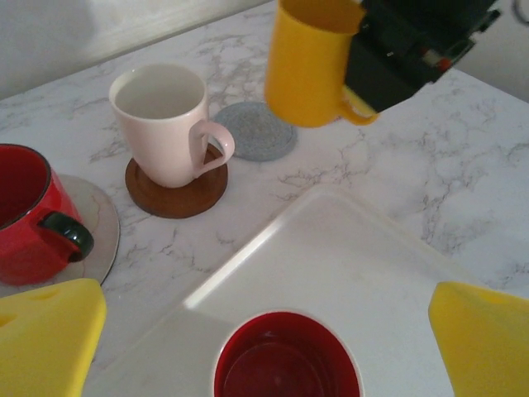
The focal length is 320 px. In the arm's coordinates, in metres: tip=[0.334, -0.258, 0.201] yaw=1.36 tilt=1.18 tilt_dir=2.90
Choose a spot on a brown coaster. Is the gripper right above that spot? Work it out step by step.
Brown coaster: at (178, 201)
Where the gripper would land: (246, 387)
Gap right in the picture ≈ -0.078 m
Gap up in the picture ≈ 0.163 m
Picture right, in the arm's axes = (cos(yaw), sin(yaw)) = (cos(1.36), sin(1.36)) = (0.209, 0.978)
Picture up, in the arm's axes = (-sin(yaw), cos(yaw)) = (-0.978, 0.209)
Move = gap right · picture right + gap up · picture up = -0.078 · (0.209, 0.978) + 0.163 · (-0.978, 0.209) = (-0.176, -0.042) m
Target = tip + move = (0.334, -0.258) + (-0.176, -0.042) = (0.158, -0.300) m
Distance to move = √((-0.176)² + (-0.042)²) = 0.181 m
Lined up (within 0.02 m)? 0.181 ≥ 0.02, so no
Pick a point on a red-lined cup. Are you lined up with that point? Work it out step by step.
Red-lined cup: at (285, 364)
Where the gripper would land: (246, 387)
Gap right in the picture ≈ 0.028 m
Gap up in the picture ≈ 0.015 m
Picture right, in the arm's axes = (cos(yaw), sin(yaw)) = (cos(1.36), sin(1.36)) = (0.209, 0.978)
Picture up, in the arm's axes = (-sin(yaw), cos(yaw)) = (-0.978, 0.209)
Move = gap right · picture right + gap up · picture up = 0.028 · (0.209, 0.978) + 0.015 · (-0.978, 0.209) = (-0.009, 0.031) m
Target = tip + move = (0.334, -0.258) + (-0.009, 0.031) = (0.325, -0.227) m
Distance to move = √((-0.009)² + 0.031²) = 0.032 m
Lined up (within 0.02 m)? 0.032 ≥ 0.02, so no
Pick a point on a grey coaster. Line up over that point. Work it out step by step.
Grey coaster: at (252, 133)
Where the gripper would land: (246, 387)
Gap right in the picture ≈ -0.007 m
Gap up in the picture ≈ 0.275 m
Picture right, in the arm's axes = (cos(yaw), sin(yaw)) = (cos(1.36), sin(1.36)) = (0.209, 0.978)
Picture up, in the arm's axes = (-sin(yaw), cos(yaw)) = (-0.978, 0.209)
Move = gap right · picture right + gap up · picture up = -0.007 · (0.209, 0.978) + 0.275 · (-0.978, 0.209) = (-0.270, 0.051) m
Target = tip + move = (0.334, -0.258) + (-0.270, 0.051) = (0.064, -0.207) m
Distance to move = √((-0.270)² + 0.051²) = 0.275 m
Lined up to begin with (within 0.02 m)? 0.275 ≥ 0.02, so no
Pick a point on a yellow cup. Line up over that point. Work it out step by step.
Yellow cup: at (310, 67)
Where the gripper would land: (246, 387)
Gap right in the picture ≈ 0.035 m
Gap up in the picture ≈ 0.200 m
Picture right, in the arm's axes = (cos(yaw), sin(yaw)) = (cos(1.36), sin(1.36)) = (0.209, 0.978)
Picture up, in the arm's axes = (-sin(yaw), cos(yaw)) = (-0.978, 0.209)
Move = gap right · picture right + gap up · picture up = 0.035 · (0.209, 0.978) + 0.200 · (-0.978, 0.209) = (-0.188, 0.076) m
Target = tip + move = (0.334, -0.258) + (-0.188, 0.076) = (0.146, -0.182) m
Distance to move = √((-0.188)² + 0.076²) = 0.203 m
Lined up to begin with (within 0.02 m)? 0.203 ≥ 0.02, so no
